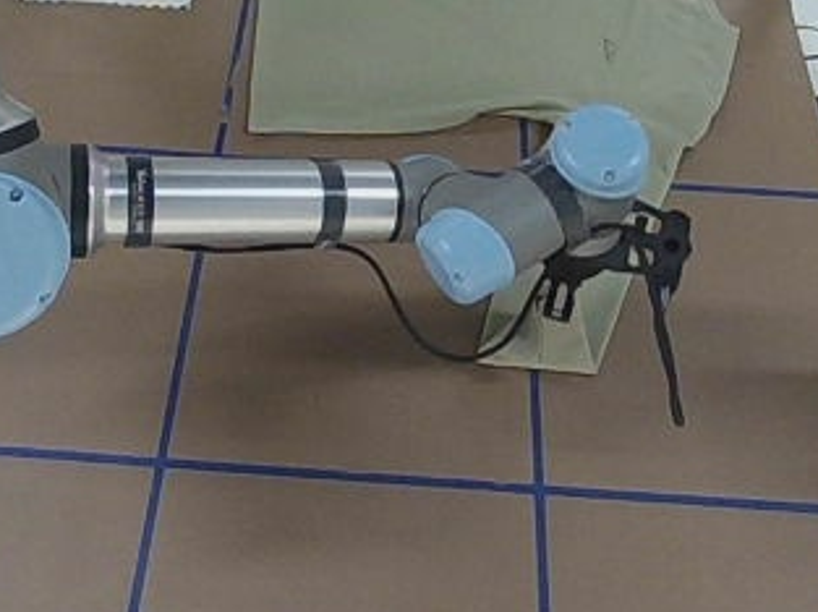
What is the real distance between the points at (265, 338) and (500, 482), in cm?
30.2
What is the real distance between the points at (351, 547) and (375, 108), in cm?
57.2
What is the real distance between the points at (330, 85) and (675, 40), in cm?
49.6
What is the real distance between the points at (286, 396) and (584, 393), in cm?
32.9
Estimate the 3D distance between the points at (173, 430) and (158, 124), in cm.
42.8
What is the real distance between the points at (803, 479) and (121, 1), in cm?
106.8
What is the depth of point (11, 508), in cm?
99.1
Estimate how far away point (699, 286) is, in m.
1.15
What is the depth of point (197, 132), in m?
1.28
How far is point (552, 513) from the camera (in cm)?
99.1
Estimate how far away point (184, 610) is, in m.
0.94
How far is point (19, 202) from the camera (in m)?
0.60
